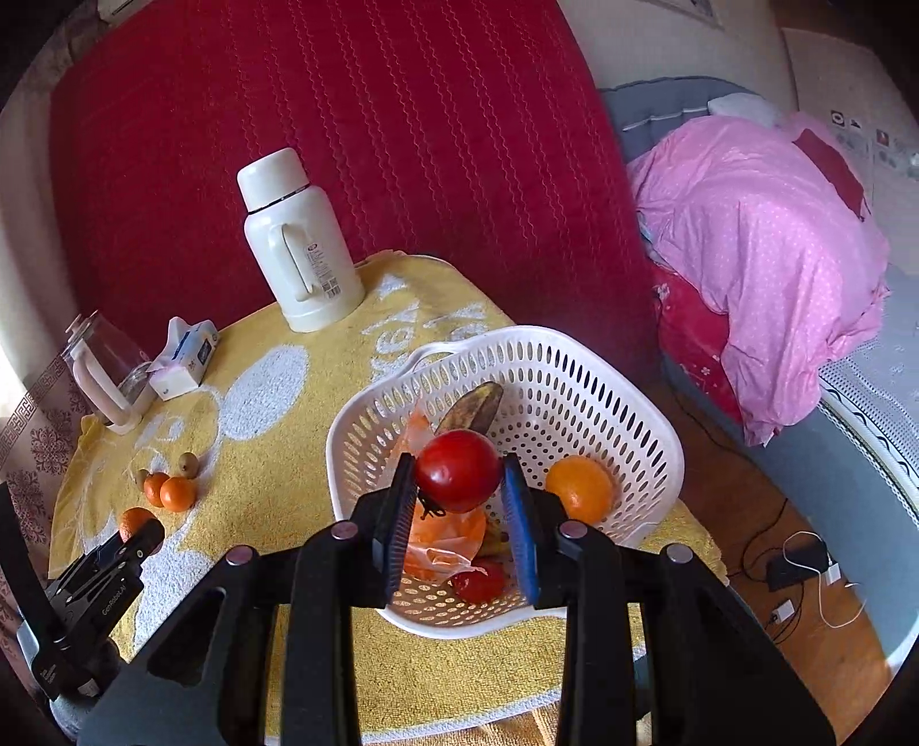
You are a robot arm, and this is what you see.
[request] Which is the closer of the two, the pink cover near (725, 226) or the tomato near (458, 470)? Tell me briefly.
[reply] The tomato.
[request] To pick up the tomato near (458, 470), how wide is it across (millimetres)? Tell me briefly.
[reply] 27 mm wide.
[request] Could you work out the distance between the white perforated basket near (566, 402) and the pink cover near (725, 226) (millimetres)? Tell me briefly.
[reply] roughly 879 mm
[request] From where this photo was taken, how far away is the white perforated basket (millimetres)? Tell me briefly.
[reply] That's 229 mm.
